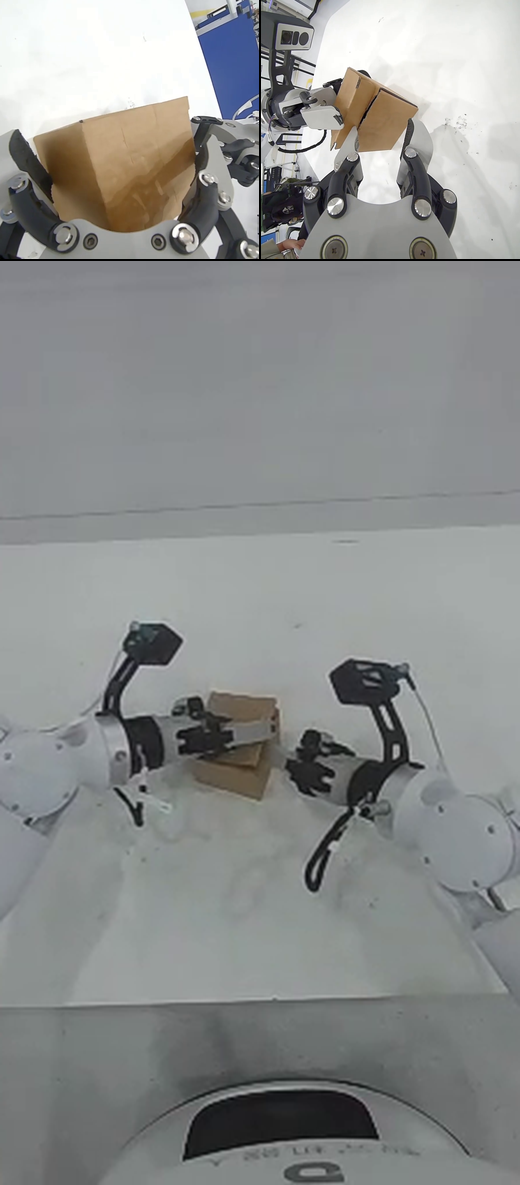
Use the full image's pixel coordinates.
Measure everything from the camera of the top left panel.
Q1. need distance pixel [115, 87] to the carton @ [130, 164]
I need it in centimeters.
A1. About 14.4 centimeters

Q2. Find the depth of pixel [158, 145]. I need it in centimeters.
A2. About 10.7 centimeters

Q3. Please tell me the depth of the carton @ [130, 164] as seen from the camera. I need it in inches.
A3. About 3.6 inches

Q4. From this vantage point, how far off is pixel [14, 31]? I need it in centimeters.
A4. About 13.0 centimeters

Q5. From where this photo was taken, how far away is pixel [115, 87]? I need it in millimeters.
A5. About 211 millimeters

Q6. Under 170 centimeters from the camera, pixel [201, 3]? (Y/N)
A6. N

